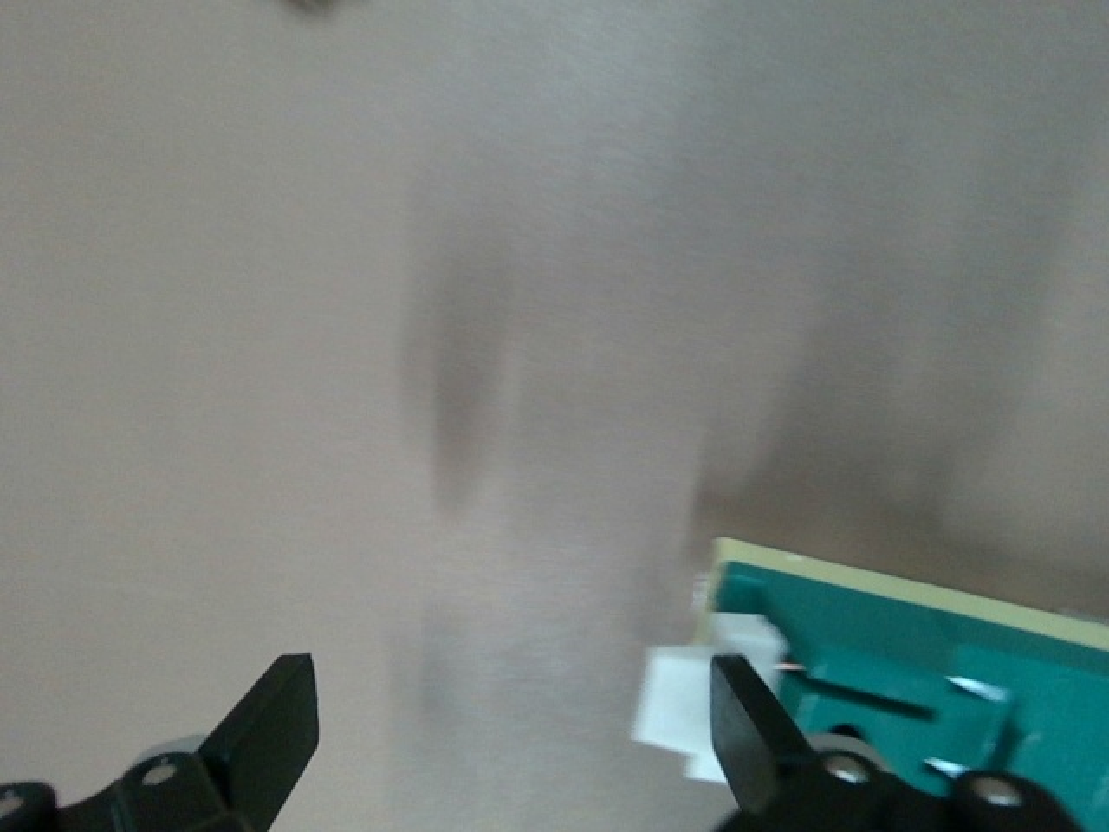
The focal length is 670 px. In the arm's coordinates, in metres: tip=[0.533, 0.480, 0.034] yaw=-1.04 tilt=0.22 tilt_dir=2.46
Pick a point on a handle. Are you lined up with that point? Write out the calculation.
Handle: at (678, 702)
Going straight down, the gripper lands at: (543, 603)
Error right in the picture ≈ 0.040 m
Error up in the picture ≈ -0.006 m
Picture right, in the arm's axes = (cos(yaw), sin(yaw)) = (cos(-1.04), sin(-1.04)) = (0.506, -0.862)
Picture up, in the arm's axes = (-sin(yaw), cos(yaw)) = (0.862, 0.506)
Move = error right * picture right + error up * picture up = 0.040 * (0.506, -0.862) + (-0.006) * (0.862, 0.506) = (0.015, -0.038) m
Goal = tip + move = (0.533, 0.480) + (0.015, -0.038) = (0.548, 0.442) m
Distance to move = sqrt(0.015^2 + (-0.038)^2) = 0.041 m
Lined up (within 0.02 m)? 0.041 >= 0.02, so no
